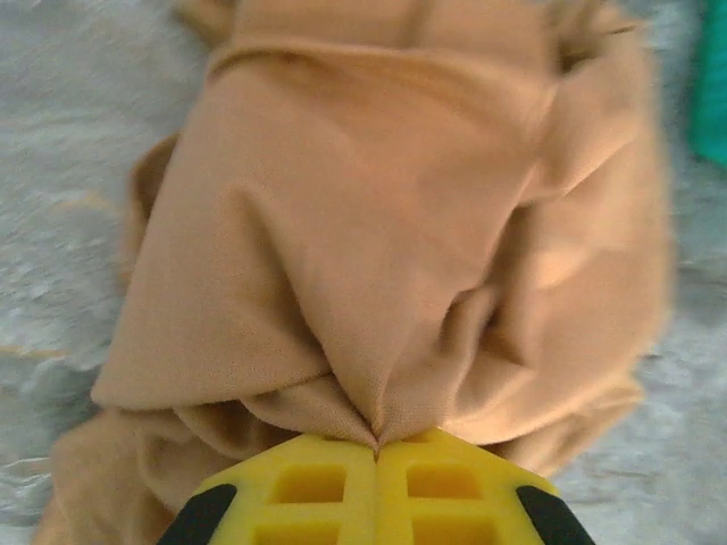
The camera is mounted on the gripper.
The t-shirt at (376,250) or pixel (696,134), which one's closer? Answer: Going with the t-shirt at (376,250).
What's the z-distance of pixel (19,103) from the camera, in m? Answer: Roughly 0.132m.
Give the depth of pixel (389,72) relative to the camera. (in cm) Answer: The camera is 11.7cm from pixel (389,72).
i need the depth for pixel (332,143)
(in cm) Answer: That's 10.5cm.
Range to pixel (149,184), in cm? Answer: The camera is 14.6cm from pixel (149,184).
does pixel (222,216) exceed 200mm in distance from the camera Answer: No.
